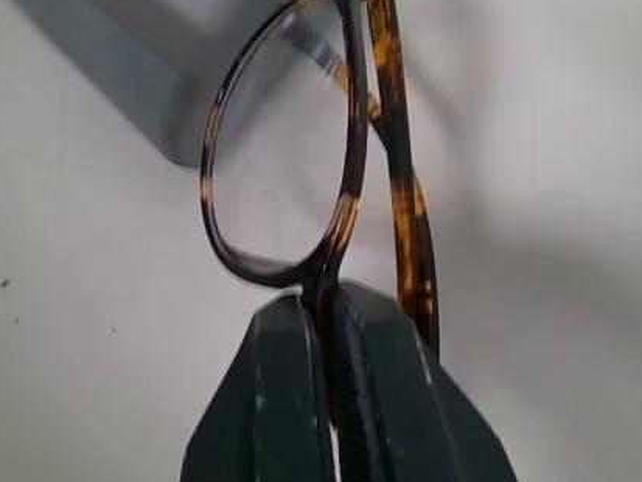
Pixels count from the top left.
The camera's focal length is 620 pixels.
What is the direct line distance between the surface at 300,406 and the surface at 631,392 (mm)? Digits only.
83
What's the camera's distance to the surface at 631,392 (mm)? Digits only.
121
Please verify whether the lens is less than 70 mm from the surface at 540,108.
No.
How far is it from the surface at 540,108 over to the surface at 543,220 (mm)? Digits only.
27
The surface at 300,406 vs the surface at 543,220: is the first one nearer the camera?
Yes.
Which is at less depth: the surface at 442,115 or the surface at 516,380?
surface at 516,380
